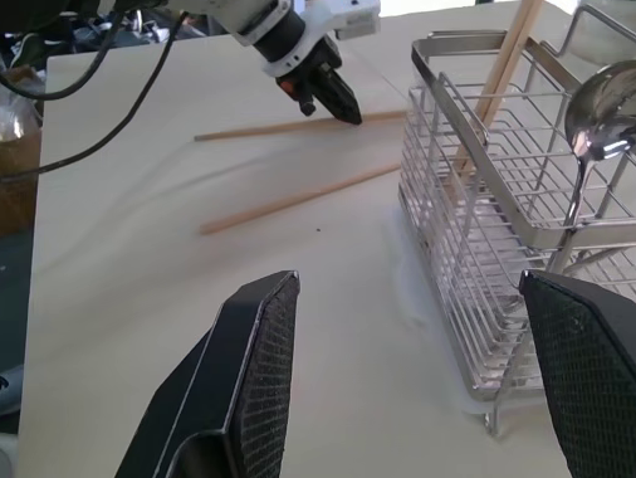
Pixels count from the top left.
Input: Estimate the distance between the camera and the small shiny metal spoon at pixel (612,110).
(1) 84.1 cm
(2) 22.3 cm
(3) 34.7 cm
(4) 54.1 cm
Output: 2
Input: Checking: how far is pixel (13,18) from my camera right now?
(1) 30.2 cm
(2) 51.6 cm
Output: 1
Input: What depth would a depth sensor at the camera report for pixel (544,305)?
(1) 14.2 cm
(2) 36.3 cm
(3) 8.9 cm
(4) 22.7 cm
Output: 3
Input: Checking: how far is pixel (625,137) from my camera right now?
(1) 23.1 cm
(2) 50.0 cm
Output: 1
